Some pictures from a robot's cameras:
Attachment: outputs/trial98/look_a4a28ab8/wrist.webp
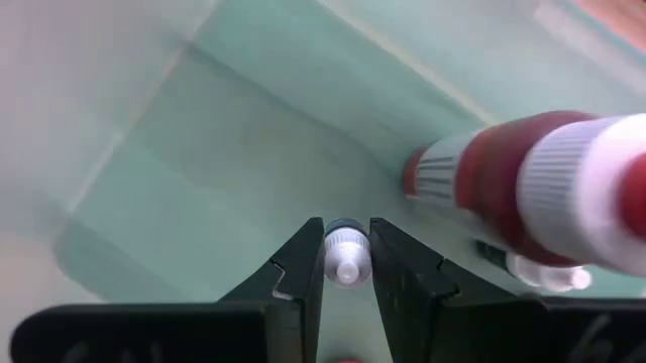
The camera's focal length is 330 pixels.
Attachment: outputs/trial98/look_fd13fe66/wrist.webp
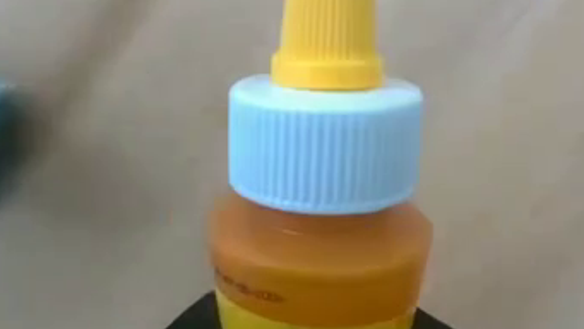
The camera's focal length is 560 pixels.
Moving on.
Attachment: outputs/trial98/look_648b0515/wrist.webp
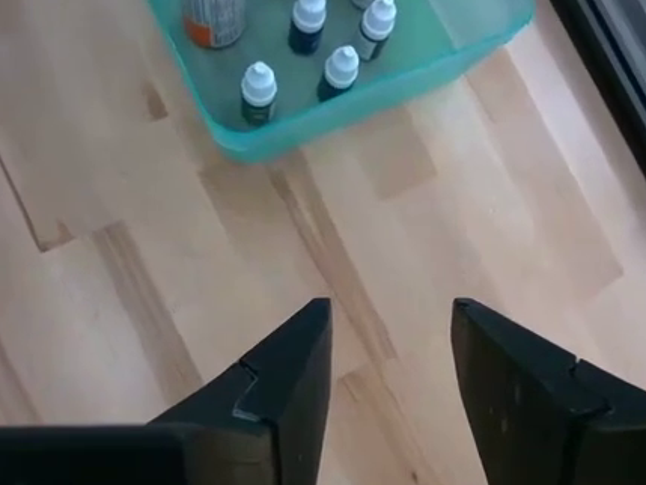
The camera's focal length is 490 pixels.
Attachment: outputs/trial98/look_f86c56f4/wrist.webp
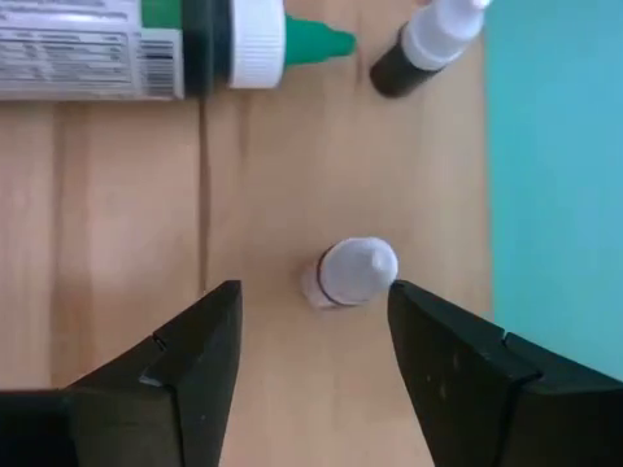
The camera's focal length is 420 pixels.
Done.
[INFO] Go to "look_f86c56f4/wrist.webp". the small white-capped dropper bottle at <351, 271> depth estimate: 11.8cm
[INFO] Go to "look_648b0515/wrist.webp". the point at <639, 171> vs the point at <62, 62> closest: the point at <62, 62>
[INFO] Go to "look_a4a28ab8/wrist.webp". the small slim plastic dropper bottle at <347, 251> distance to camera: 9.7cm
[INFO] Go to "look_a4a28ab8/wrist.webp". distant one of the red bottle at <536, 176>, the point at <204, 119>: the point at <204, 119>
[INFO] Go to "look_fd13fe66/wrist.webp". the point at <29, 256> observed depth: 14.7cm
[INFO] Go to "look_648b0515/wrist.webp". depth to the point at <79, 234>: 26.3cm
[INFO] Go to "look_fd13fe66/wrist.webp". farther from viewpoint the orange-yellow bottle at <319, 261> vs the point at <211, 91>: the point at <211, 91>
